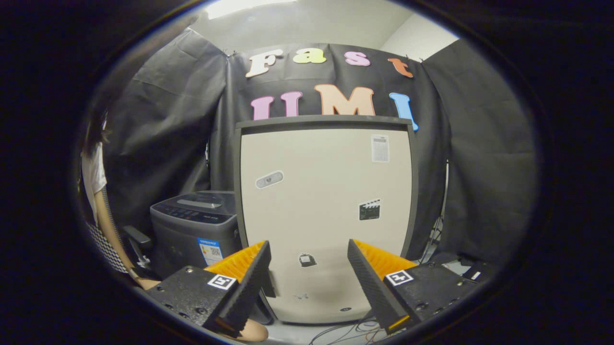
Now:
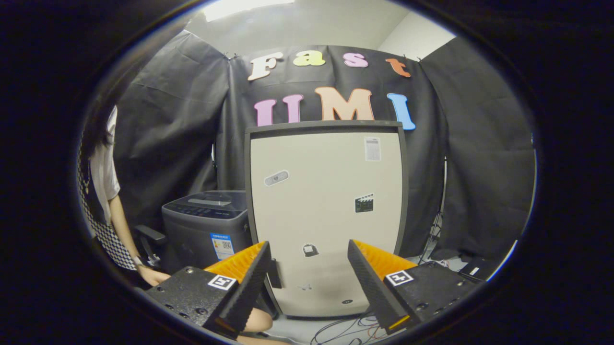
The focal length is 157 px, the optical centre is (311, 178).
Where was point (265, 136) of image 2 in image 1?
[259, 131]
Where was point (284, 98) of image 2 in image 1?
[282, 96]
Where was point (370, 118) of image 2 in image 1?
[372, 117]
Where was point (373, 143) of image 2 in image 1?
[381, 142]
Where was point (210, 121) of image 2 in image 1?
[205, 118]
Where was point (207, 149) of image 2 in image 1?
[201, 147]
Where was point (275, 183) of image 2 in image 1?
[268, 186]
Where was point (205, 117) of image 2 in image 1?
[199, 113]
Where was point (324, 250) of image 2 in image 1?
[323, 257]
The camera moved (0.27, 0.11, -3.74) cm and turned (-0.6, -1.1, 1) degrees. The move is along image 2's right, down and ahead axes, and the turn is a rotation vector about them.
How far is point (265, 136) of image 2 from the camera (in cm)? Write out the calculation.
Same point in image 1: (259, 131)
Lens distortion: too large to triangulate
Depth by eye: about 27.9 cm
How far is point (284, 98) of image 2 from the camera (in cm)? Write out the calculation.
Same point in image 1: (282, 96)
Lens distortion: too large to triangulate
Depth by eye: about 63.3 cm
